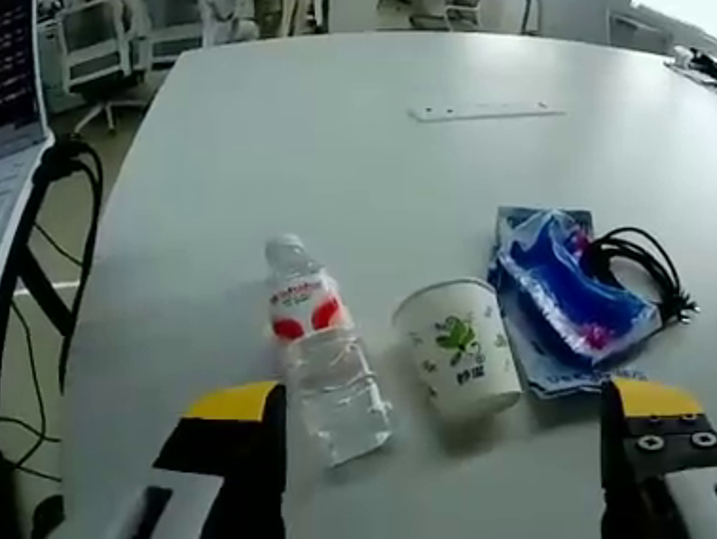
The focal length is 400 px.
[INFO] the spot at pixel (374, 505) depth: 21.4 cm.
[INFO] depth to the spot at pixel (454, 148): 50.1 cm.
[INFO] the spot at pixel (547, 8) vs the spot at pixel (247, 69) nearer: The spot at pixel (247, 69).
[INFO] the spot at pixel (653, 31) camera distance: 166.8 cm.
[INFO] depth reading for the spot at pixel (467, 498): 21.3 cm.
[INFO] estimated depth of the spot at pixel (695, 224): 38.1 cm.
